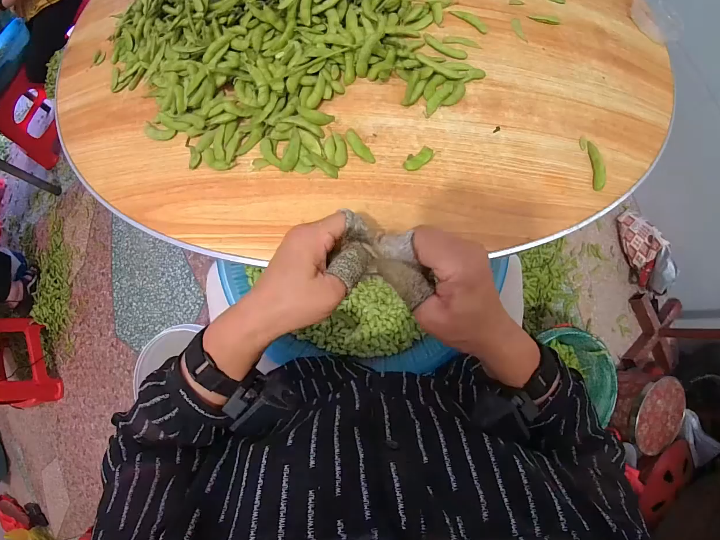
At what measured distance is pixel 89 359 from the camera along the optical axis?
107.4 cm

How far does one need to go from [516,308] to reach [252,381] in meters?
0.44

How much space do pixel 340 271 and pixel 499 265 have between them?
0.30m

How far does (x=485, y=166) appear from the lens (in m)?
0.33

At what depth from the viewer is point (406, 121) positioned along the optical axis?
1.119ft

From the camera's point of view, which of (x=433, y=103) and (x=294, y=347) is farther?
(x=294, y=347)

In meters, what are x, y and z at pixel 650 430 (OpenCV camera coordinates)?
(0.848, 0.454, 0.692)

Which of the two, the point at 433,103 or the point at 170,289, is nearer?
the point at 433,103

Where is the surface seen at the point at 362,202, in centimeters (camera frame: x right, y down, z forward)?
(0.2, -6.3, 33.0)

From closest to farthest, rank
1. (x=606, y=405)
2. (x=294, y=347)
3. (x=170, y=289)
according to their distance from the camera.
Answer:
1. (x=294, y=347)
2. (x=606, y=405)
3. (x=170, y=289)

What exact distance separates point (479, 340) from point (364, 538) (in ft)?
0.48

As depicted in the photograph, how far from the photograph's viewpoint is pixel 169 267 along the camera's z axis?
1112mm

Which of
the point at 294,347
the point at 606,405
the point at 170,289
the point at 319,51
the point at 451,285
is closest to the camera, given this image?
the point at 451,285

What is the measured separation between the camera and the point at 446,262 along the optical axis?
22.5cm

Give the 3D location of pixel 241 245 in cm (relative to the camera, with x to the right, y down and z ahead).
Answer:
(-11.5, -2.4, 33.1)

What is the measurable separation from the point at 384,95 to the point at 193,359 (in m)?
0.31

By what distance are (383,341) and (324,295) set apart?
331mm

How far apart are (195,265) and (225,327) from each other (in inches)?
38.09

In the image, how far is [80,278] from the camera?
1122 mm

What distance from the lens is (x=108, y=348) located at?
107.2cm

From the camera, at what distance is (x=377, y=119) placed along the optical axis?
0.34m

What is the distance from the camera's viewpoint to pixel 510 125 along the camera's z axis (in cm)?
33.7
